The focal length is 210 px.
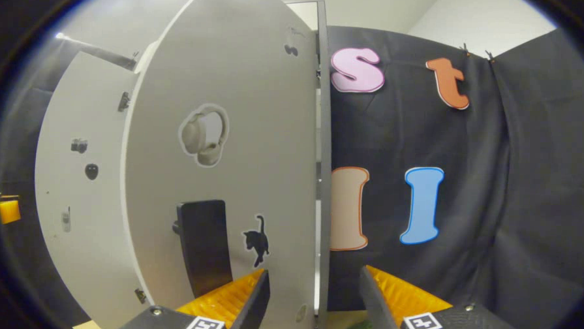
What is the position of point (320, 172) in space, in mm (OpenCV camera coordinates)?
(42, 13, 305)

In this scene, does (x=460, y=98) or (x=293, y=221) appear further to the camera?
(x=460, y=98)

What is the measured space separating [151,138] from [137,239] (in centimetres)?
6.3

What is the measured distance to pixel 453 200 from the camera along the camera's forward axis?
1.902ft

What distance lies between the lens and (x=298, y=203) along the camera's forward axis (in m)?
0.267

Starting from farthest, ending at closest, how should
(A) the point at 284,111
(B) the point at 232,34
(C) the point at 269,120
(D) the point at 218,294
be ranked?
(A) the point at 284,111 → (C) the point at 269,120 → (B) the point at 232,34 → (D) the point at 218,294

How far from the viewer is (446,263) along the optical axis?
0.568 m

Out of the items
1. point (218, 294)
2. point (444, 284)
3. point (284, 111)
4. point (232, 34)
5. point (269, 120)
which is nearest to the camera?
point (218, 294)

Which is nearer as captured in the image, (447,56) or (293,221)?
(293,221)

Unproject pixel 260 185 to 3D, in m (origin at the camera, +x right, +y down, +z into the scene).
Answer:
(-0.031, 0.023, 0.199)

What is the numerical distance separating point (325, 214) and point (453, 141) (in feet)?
2.079

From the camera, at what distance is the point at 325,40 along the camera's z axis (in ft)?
1.083

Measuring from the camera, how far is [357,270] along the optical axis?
63.0 cm

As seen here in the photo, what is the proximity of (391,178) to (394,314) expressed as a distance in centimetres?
62.7

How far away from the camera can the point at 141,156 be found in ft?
0.308

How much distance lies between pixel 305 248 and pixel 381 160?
469 millimetres

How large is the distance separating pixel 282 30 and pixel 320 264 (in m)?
0.403

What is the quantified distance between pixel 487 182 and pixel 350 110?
627mm

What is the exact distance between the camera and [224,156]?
6.25 inches

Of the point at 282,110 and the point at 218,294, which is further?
the point at 282,110

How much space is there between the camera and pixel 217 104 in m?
0.151

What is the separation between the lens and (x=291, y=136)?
0.845ft

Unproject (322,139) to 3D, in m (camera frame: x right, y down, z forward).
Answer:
(0.044, -0.043, 0.307)
